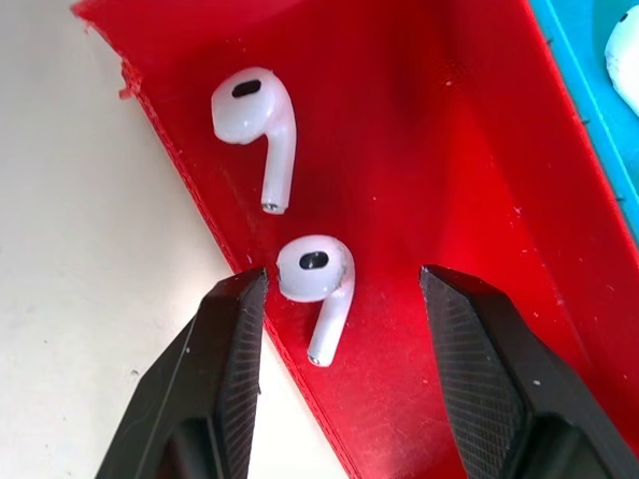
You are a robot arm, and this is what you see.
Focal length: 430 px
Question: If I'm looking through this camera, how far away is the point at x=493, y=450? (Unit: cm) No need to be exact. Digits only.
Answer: 7

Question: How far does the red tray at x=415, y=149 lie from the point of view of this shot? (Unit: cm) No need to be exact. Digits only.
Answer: 11

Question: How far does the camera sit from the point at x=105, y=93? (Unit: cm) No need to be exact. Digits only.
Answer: 10

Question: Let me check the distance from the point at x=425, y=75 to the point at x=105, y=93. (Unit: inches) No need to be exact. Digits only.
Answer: 3

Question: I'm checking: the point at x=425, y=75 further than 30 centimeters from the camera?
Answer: no

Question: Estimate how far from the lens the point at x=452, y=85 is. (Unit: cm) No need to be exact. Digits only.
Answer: 11

